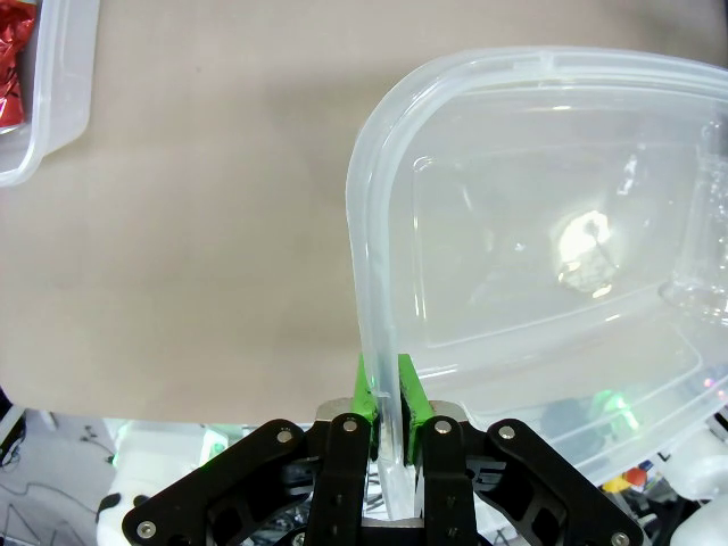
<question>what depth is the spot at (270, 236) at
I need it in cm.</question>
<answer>32.5 centimetres</answer>
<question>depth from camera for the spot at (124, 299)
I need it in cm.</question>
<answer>33.3 centimetres</answer>
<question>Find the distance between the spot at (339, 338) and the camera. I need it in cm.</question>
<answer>36.9 centimetres</answer>
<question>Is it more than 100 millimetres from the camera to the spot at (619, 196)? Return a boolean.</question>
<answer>true</answer>
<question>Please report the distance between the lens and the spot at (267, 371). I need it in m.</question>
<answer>0.376 metres</answer>
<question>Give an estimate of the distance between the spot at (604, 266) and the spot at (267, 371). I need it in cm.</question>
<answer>33.7 centimetres</answer>
